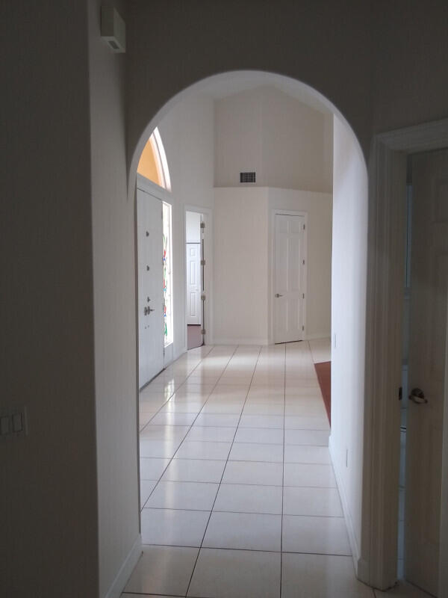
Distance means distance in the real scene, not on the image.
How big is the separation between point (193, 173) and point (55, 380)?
715cm

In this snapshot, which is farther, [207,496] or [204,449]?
[204,449]

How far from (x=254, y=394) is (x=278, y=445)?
5.77ft

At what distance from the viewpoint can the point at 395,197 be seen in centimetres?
254

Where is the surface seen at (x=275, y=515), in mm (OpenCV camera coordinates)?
(326, 1357, 3391)

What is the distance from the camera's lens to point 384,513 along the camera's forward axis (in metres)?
2.66

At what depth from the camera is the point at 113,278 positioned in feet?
8.40

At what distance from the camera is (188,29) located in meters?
2.70

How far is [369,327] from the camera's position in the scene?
8.68 ft

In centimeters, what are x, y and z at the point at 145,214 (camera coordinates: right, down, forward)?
(-98, -107, 679)

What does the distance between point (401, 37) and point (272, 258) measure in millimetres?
7323

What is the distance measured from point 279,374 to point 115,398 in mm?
5099

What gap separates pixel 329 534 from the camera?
10.3ft

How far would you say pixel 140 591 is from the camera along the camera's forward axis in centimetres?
264

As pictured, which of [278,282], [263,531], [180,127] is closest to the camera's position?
[263,531]

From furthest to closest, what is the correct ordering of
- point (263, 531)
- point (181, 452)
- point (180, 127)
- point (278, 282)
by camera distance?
1. point (278, 282)
2. point (180, 127)
3. point (181, 452)
4. point (263, 531)

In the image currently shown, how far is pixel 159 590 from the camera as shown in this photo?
265 cm

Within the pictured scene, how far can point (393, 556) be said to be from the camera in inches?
106

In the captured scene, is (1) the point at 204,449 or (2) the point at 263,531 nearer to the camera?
(2) the point at 263,531

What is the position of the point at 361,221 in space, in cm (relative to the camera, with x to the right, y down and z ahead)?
(73, -41, 285)

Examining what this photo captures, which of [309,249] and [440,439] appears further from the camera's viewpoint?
[309,249]

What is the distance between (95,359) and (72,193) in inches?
27.5

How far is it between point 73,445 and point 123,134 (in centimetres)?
152
